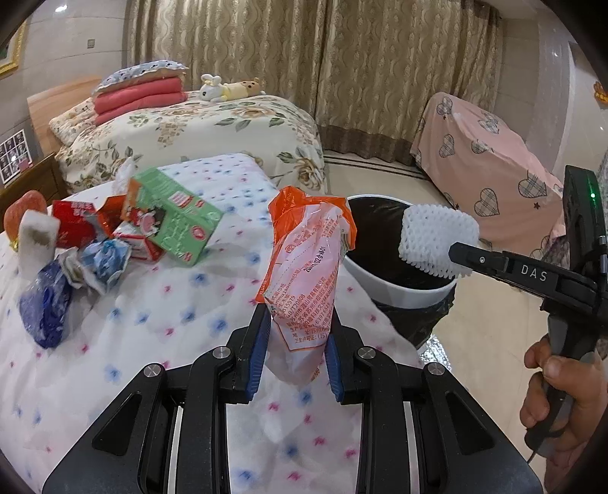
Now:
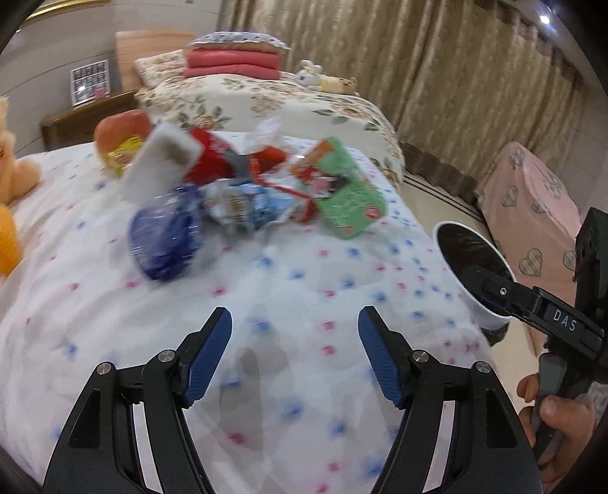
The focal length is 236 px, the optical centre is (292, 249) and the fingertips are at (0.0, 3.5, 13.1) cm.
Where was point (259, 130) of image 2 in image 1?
[118, 177]
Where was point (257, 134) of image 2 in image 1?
[117, 181]
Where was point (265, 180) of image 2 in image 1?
[114, 231]
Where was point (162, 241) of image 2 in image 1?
[36, 318]
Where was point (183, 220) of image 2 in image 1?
[43, 298]
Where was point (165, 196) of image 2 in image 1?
[35, 279]
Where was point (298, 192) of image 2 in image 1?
[134, 235]
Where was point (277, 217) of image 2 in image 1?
[122, 266]
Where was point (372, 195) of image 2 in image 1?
[193, 214]
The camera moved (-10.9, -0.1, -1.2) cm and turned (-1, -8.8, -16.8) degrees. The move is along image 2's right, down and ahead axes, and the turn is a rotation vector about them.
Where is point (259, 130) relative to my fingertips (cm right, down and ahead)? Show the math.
In image 1: (118, 177)
Lens distortion: too large to triangulate
Depth ≈ 26.8 cm
Right of the camera ≈ -4.2 cm
Down from the camera ≈ -15.0 cm
Offset = (right, down, depth) − fingertips = (-4.2, -15.0, 26.8) − (0.0, 3.5, 13.1) = (-4.2, -18.5, 13.7) cm
Between the fingers? no
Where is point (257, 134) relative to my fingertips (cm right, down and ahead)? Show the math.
In image 1: (117, 181)
Lens distortion: too large to triangulate
Depth ≈ 26.9 cm
Right of the camera ≈ -4.4 cm
Down from the camera ≈ -14.6 cm
Offset = (right, down, depth) − fingertips = (-4.4, -14.6, 26.9) − (0.0, 3.5, 13.1) = (-4.4, -18.1, 13.8) cm
Between the fingers? no
